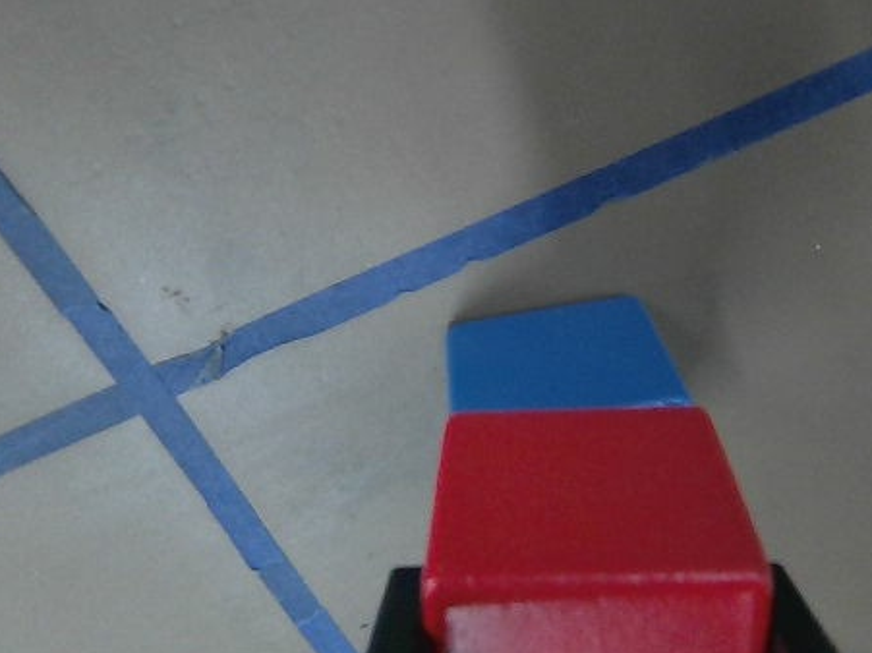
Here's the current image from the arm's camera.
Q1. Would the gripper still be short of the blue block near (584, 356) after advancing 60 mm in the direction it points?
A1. no

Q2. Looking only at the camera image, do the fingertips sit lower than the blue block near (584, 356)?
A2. Yes.

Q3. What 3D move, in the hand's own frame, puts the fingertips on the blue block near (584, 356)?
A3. 0.1 in to the right / 1.5 in up / 1.7 in forward.

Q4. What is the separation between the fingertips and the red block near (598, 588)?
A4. Roughly 1.3 in.

